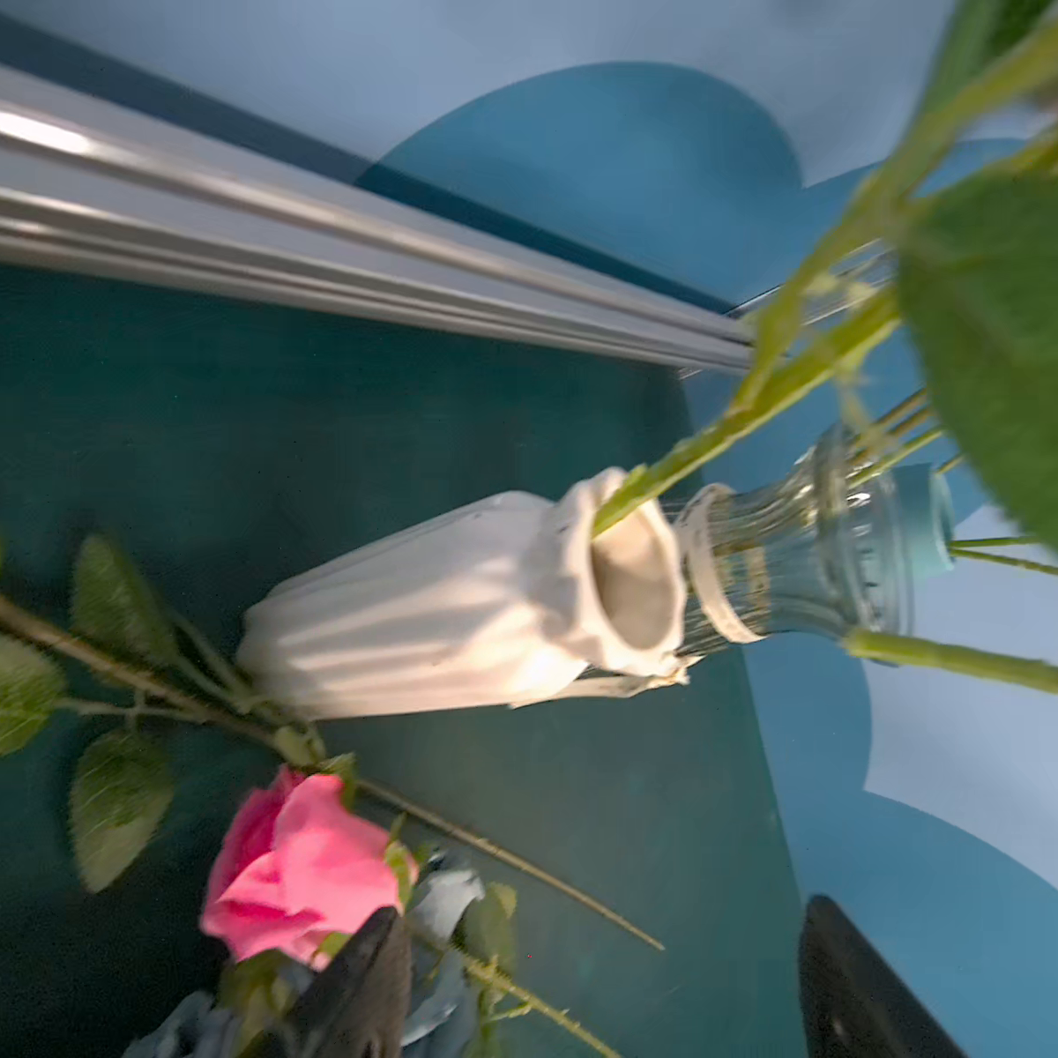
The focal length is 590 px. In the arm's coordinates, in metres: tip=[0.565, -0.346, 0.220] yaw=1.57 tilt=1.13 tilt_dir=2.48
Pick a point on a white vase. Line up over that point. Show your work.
White vase: at (478, 607)
Where the gripper would land: (257, 854)
Offset right in the image ~ 0.019 m
Offset up in the image ~ 0.060 m
Image right, in the arm's axes = (cos(yaw), sin(yaw)) = (cos(1.57), sin(1.57)) = (0.001, 1.000)
Image up, in the arm's axes = (-sin(yaw), cos(yaw)) = (-1.000, 0.001)
Move = offset right * image right + offset up * image up = 0.019 * (0.001, 1.000) + 0.060 * (-1.000, 0.001) = (-0.060, 0.019) m
Target = tip + move = (0.565, -0.346) + (-0.060, 0.019) = (0.505, -0.327) m
Length of the move = sqrt((-0.060)**2 + 0.019**2) = 0.063 m
Lined up to begin with (within 0.02 m)? 0.063 >= 0.02, so no
